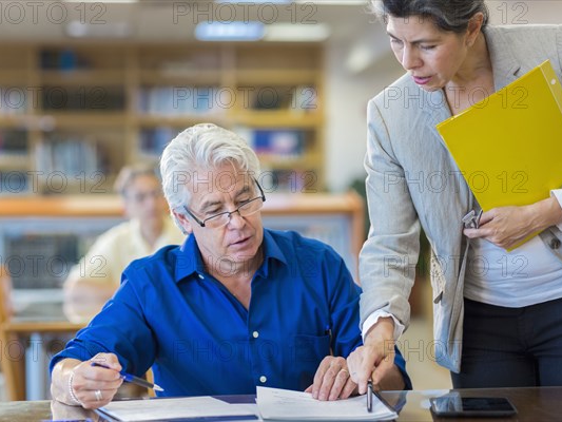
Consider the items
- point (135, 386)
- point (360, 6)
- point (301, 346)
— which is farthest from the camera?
point (360, 6)

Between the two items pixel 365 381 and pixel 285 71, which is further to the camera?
pixel 285 71

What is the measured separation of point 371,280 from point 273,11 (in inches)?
207

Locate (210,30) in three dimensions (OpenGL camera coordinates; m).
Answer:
(-0.66, 1.68, -7.99)

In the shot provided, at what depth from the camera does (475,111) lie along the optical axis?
1593 mm

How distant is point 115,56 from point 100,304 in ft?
19.1

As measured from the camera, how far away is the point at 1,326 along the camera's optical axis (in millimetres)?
2987

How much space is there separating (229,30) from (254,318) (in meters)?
6.51

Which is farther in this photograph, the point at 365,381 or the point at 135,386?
the point at 135,386

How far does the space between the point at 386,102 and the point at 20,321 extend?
188cm

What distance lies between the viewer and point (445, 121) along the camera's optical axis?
62.9 inches

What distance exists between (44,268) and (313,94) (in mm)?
5164

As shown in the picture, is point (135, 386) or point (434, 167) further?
point (135, 386)

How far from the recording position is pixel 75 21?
7198 mm

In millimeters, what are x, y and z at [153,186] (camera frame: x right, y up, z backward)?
(-568, 110, -3823)

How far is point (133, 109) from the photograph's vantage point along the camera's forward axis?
8.55 m

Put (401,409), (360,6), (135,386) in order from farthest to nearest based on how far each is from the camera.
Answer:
(360,6), (135,386), (401,409)

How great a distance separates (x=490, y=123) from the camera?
1595 millimetres

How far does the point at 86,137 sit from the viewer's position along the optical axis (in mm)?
8630

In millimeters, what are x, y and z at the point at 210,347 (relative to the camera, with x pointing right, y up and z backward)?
(-149, -289, -1816)

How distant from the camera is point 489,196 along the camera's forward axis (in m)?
1.63

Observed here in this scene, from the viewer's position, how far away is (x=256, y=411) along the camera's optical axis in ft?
4.74

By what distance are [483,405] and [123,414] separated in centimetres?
60
